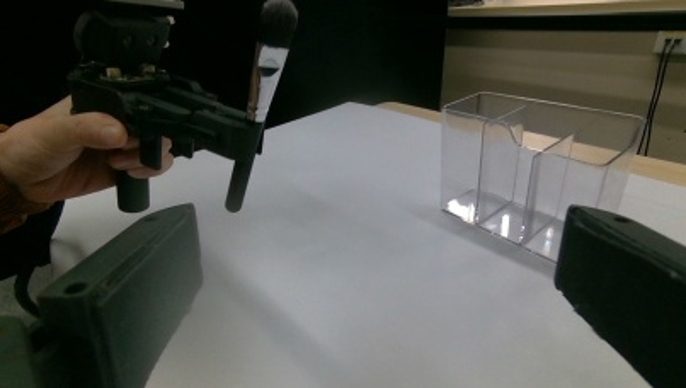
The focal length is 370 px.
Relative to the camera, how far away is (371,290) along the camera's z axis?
0.896 feet

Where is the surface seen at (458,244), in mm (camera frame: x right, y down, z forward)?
(96, 42, 308)

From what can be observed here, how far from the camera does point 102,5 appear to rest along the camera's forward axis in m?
0.228

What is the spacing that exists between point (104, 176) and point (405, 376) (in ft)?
0.866

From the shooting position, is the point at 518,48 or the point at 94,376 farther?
the point at 518,48

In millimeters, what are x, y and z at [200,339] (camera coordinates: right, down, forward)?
(-97, 99, 251)

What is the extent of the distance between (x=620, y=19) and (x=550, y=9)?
1.025ft

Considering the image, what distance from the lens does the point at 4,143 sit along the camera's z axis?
24.9cm

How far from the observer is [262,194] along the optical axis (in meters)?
0.421

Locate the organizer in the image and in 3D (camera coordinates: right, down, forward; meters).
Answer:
[535,172], at (0.135, -0.015, 0.258)

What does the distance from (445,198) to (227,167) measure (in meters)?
0.294

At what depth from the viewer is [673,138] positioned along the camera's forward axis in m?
1.223

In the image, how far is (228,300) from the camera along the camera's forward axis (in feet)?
0.920

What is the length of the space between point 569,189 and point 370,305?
0.155 metres

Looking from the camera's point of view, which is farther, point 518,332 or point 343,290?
point 343,290

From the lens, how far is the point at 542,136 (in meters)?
0.301

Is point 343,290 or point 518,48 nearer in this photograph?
point 343,290

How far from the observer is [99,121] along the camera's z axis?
0.223 m
